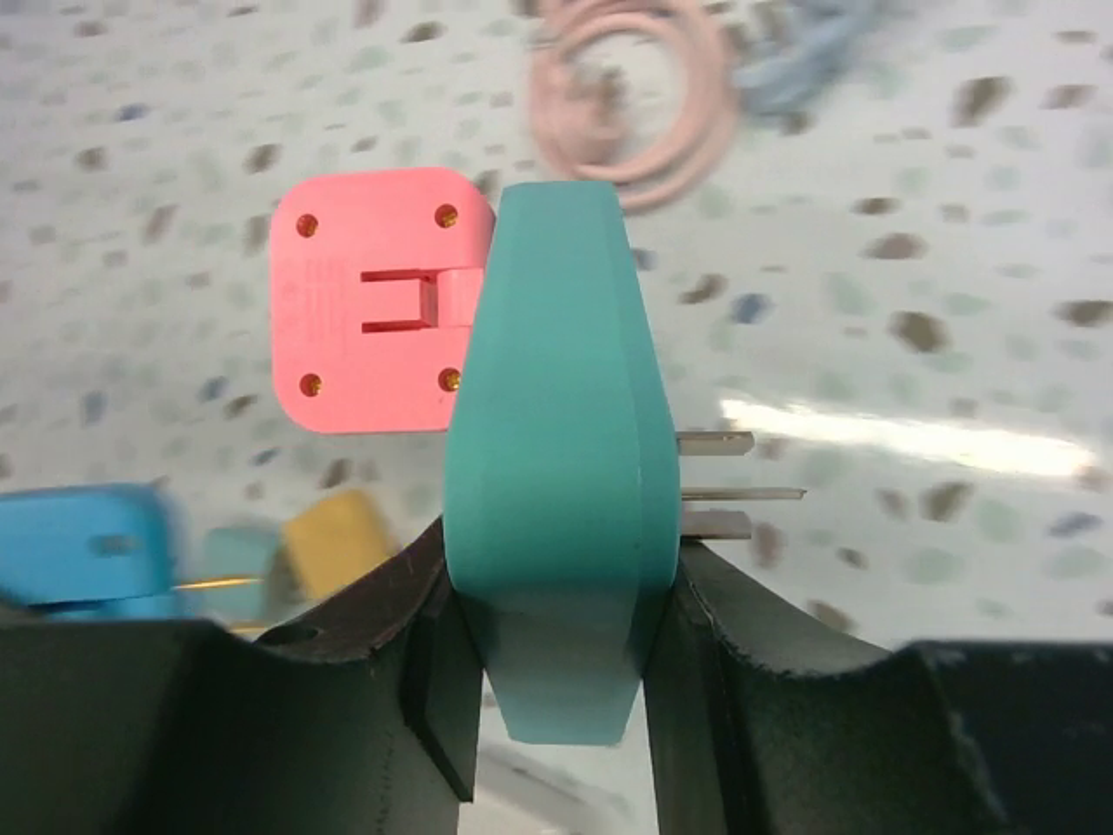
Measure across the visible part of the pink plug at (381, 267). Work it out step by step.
Real size ~ 6.3 cm
Edges: (381, 171), (381, 432)
Size in the image = 432 - 171 = 261 px
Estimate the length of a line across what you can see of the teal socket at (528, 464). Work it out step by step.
Real size ~ 3.2 cm
Edges: (446, 464), (679, 464)
Size in the image = 679 - 446 = 233 px
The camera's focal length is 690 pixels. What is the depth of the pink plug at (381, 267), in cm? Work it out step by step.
Depth = focal length * real size / size in the image = 690 * 6.3 / 261 = 16.7 cm
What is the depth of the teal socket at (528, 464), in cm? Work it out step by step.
Depth = focal length * real size / size in the image = 690 * 3.2 / 233 = 9.5 cm
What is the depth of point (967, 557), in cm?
27.4
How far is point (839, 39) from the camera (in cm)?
30.5
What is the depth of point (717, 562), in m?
0.103
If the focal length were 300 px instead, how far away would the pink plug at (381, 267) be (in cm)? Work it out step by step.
Depth = focal length * real size / size in the image = 300 * 6.3 / 261 = 7.2 cm
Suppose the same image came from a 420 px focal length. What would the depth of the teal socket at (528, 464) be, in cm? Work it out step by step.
Depth = focal length * real size / size in the image = 420 * 3.2 / 233 = 5.8 cm
